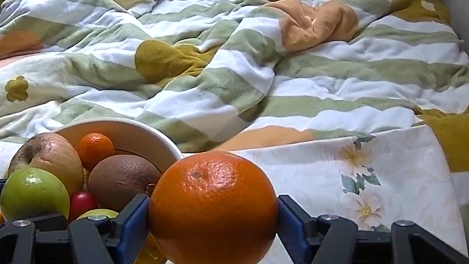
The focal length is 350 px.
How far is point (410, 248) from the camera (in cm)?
7.2
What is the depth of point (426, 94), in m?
0.58
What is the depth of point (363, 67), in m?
0.67
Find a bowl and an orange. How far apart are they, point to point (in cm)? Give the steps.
Bowl: at (135, 138), depth: about 31.0 cm
Orange: at (212, 216), depth: about 11.3 cm
Offset across the image: about 7.0 cm
Depth offset = 31.0 - 11.3 = 19.7 cm
Distance = sqrt(offset across the image^2 + depth offset^2) = sqrt(7.0^2 + 19.7^2) = 20.9 cm
